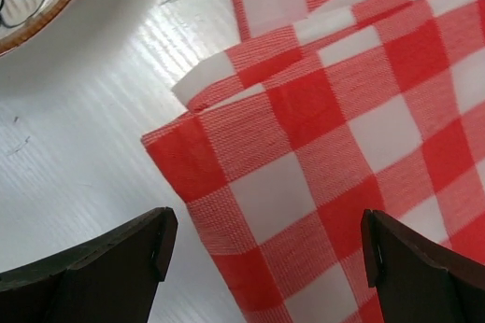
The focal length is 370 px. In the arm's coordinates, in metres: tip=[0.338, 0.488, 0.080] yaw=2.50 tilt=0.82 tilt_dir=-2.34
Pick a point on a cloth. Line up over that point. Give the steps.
Cloth: at (415, 102)
Going straight down, the gripper lands at: (266, 216)
Gap right in the image ≈ 0.075 m
Gap up in the image ≈ 0.051 m
Image right, in the arm's axes = (cos(yaw), sin(yaw)) = (cos(2.50), sin(2.50)) = (-0.801, 0.598)
Image up, in the arm's axes = (-sin(yaw), cos(yaw)) = (-0.598, -0.801)
Move = gap right × image right + gap up × image up = 0.075 × (-0.801, 0.598) + 0.051 × (-0.598, -0.801) = (-0.091, 0.004) m
Goal = tip + move = (0.338, 0.488) + (-0.091, 0.004) = (0.247, 0.492) m
Length of the move = √((-0.091)² + 0.004²) = 0.091 m
Lined up to begin with (within 0.02 m)? 0.091 ≥ 0.02, so no
